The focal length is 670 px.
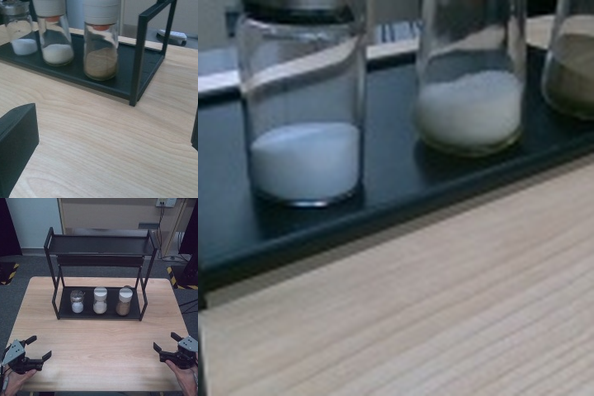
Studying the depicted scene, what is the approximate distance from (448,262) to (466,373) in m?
0.08

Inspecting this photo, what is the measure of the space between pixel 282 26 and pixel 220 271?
109mm

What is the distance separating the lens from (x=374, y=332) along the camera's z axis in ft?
0.87

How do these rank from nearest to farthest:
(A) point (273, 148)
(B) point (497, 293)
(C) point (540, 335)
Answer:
1. (C) point (540, 335)
2. (B) point (497, 293)
3. (A) point (273, 148)

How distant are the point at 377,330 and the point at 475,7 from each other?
192 millimetres

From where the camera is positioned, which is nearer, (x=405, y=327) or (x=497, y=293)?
(x=405, y=327)

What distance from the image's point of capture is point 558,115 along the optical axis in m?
0.46

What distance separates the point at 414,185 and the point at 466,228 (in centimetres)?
4.0

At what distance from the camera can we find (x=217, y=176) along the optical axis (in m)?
0.37

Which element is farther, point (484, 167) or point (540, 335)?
point (484, 167)

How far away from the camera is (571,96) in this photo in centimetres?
45.7

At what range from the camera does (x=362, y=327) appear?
0.27m

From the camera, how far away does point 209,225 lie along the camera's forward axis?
1.064ft

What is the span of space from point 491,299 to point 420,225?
70 mm

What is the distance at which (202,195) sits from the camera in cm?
35.2

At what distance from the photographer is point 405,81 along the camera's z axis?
0.52 m

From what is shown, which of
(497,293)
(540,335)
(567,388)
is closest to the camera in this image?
(567,388)

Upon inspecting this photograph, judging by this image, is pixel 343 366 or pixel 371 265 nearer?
pixel 343 366

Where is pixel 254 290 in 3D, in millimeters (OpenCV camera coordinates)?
(-61, 40, 290)

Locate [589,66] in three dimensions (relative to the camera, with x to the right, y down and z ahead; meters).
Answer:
(0.128, -0.086, 0.443)

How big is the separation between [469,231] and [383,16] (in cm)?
164.7

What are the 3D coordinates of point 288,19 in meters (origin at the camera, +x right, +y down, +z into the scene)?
(-0.045, -0.075, 0.297)

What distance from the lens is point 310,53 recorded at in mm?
306
